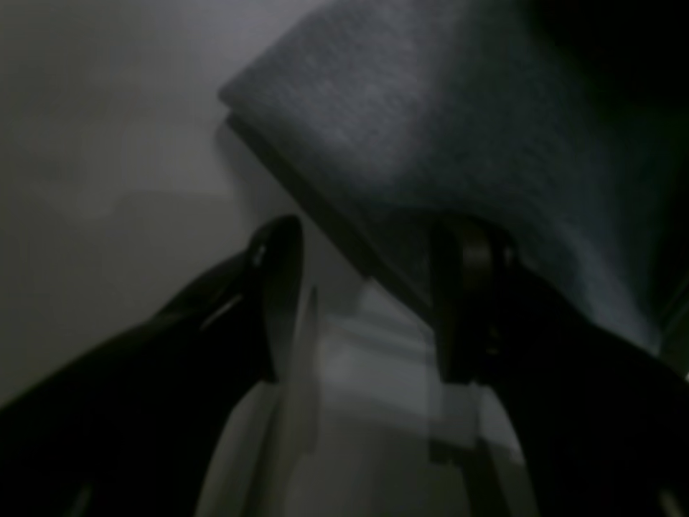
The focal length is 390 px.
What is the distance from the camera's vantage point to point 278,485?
0.126 metres

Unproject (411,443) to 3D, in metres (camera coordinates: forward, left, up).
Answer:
(0.129, -0.023, -0.062)

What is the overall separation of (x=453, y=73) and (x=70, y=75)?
0.408ft

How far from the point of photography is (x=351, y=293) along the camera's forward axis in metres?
0.132

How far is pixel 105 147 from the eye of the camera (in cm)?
13.0

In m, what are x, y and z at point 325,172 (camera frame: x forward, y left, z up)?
(0.131, 0.006, 0.028)

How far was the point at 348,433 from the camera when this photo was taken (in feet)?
0.421

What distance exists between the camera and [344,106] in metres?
0.132

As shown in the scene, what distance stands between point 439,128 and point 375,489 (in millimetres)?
123

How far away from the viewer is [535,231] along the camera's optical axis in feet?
0.412

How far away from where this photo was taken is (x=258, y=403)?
0.128m

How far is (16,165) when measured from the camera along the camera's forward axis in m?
0.127

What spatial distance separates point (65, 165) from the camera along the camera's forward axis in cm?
12.8

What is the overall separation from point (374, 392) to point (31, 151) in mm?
131

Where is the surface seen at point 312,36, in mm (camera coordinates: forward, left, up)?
(133, 10, 74)

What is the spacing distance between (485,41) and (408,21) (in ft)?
0.093

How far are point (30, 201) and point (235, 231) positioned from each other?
0.199 feet
